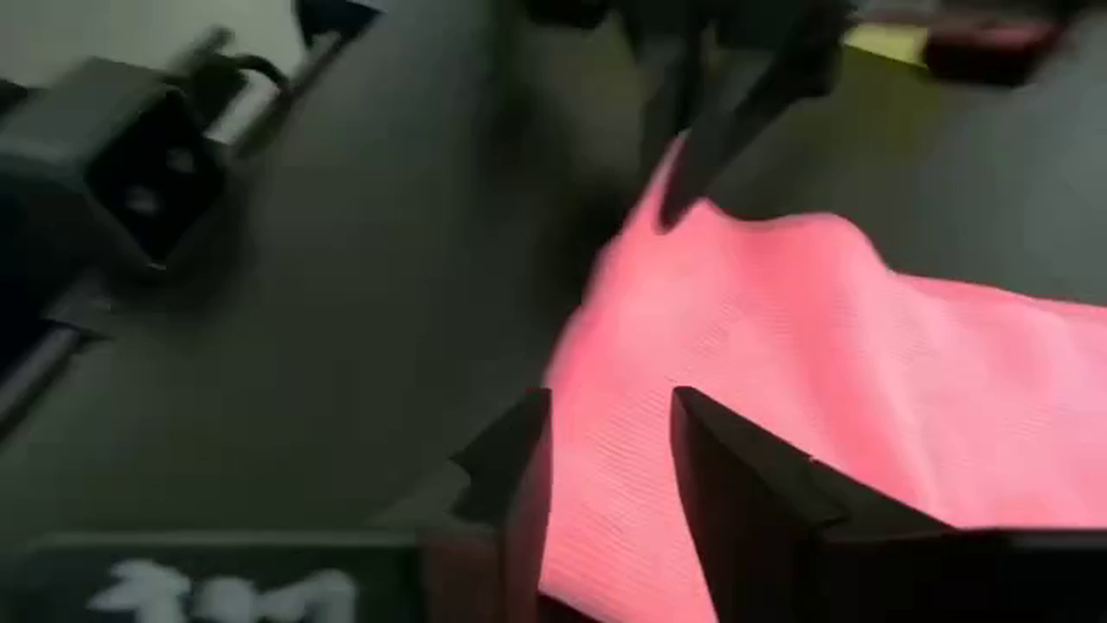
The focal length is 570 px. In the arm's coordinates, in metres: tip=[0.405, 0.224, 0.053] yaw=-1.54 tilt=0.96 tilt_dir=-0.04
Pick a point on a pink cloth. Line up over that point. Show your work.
Pink cloth: pixel (927, 379)
Spot straight below the gripper: (575, 491)
Error right in the picture ≈ 0.124 m
Error up in the picture ≈ 0.044 m
Picture right, in the arm's axes = (cos(yaw), sin(yaw)) = (cos(-1.54), sin(-1.54)) = (0.031, -1.000)
Picture up, in the arm's axes = (-sin(yaw), cos(yaw)) = (1.000, 0.031)
Move = error right * picture right + error up * picture up = 0.124 * (0.031, -1.000) + 0.044 * (1.000, 0.031) = (0.048, -0.123) m
Goal = tip + move = (0.405, 0.224) + (0.048, -0.123) = (0.453, 0.101) m
Distance to move = sqrt(0.048^2 + (-0.123)^2) = 0.132 m
Lined up before the move (within 0.02 m)? 0.132 >= 0.02, so no
